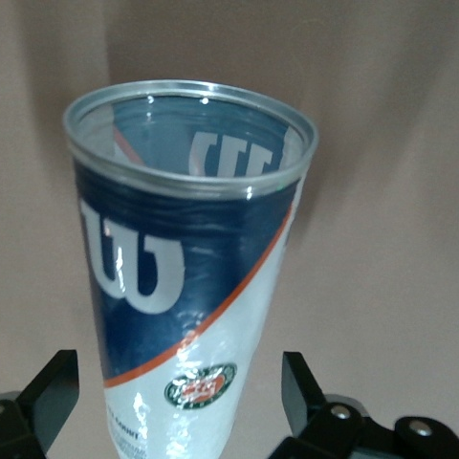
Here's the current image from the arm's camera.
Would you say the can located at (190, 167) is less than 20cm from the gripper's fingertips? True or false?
true
